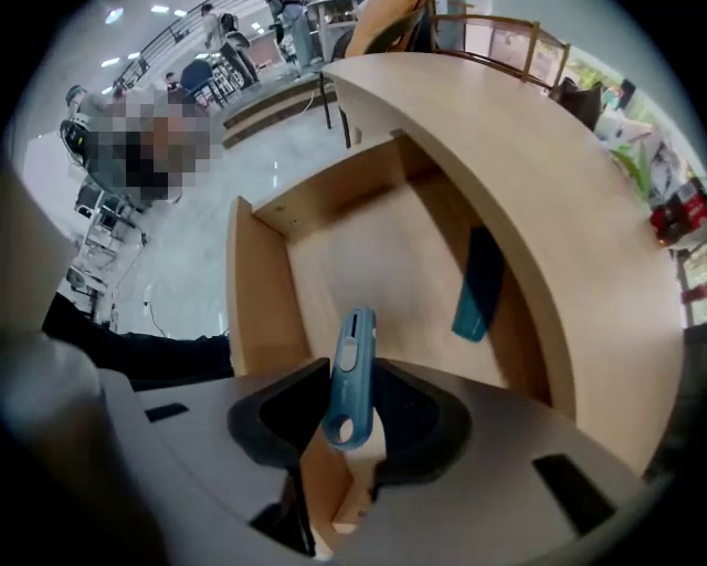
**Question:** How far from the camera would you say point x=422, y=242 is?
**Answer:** About 7.2 inches

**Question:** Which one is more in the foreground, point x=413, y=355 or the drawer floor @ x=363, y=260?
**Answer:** Point x=413, y=355

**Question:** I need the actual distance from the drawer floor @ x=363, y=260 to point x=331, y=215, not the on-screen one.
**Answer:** About 3.2 inches

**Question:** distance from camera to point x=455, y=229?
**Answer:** About 6.9 inches

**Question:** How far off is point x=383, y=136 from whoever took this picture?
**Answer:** About 5.9 inches

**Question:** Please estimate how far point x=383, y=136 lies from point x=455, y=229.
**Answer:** About 5.2 inches

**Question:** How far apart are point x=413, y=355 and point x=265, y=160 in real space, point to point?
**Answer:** About 50.8 inches

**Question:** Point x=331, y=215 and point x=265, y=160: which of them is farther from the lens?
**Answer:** Point x=265, y=160

